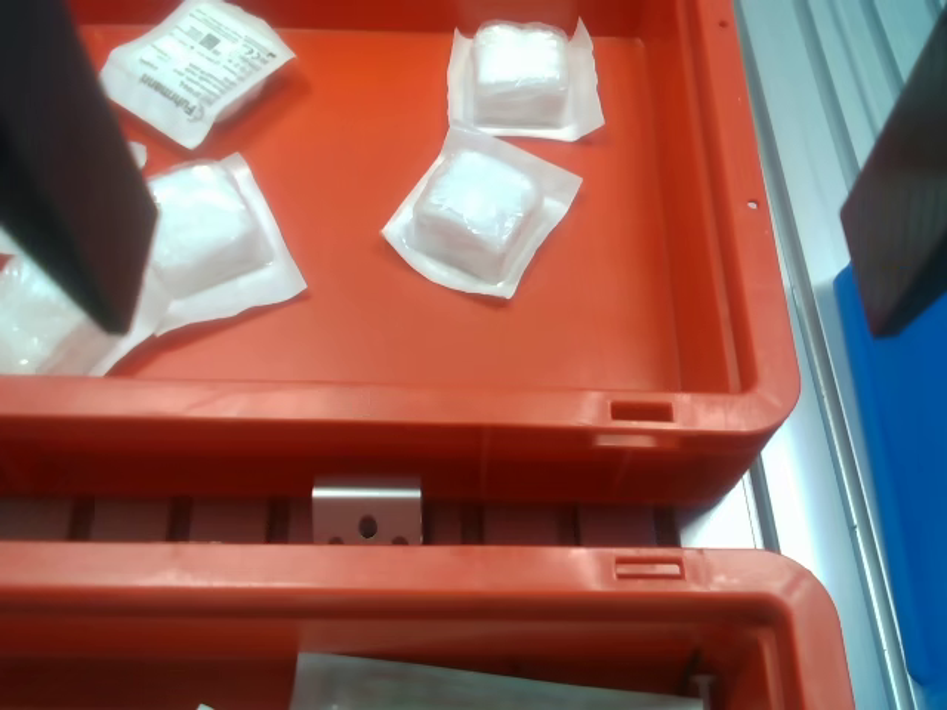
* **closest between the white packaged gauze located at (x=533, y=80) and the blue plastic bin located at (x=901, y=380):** blue plastic bin
